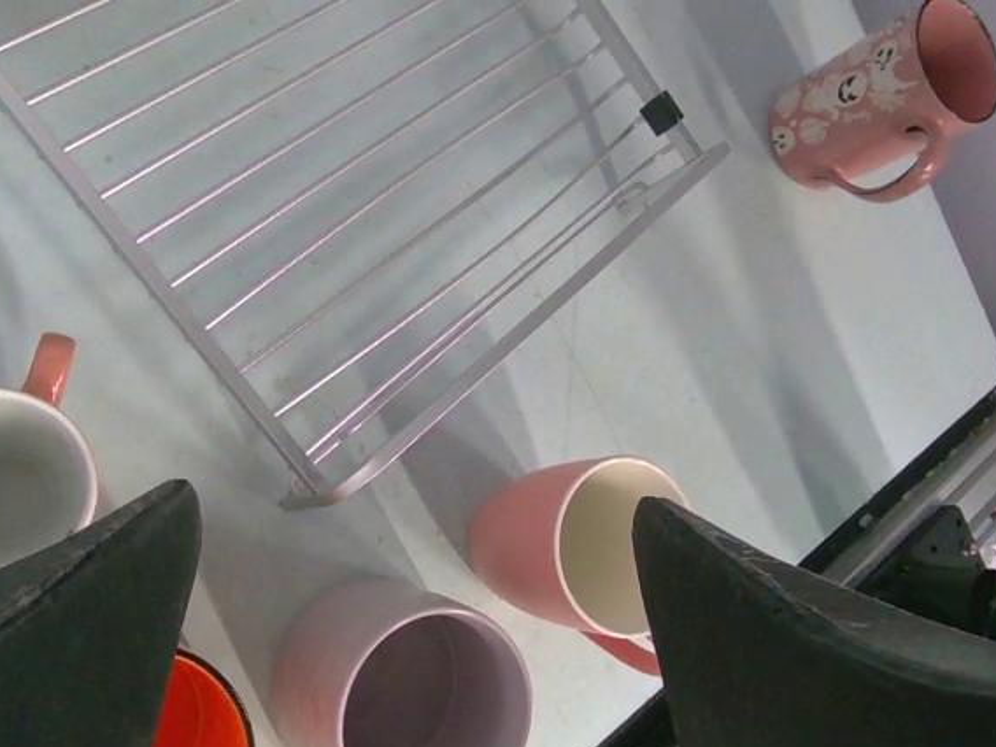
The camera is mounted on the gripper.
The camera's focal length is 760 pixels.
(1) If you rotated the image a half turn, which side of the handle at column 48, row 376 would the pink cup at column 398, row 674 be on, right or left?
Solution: left
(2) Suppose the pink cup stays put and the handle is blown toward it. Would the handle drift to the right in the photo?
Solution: yes
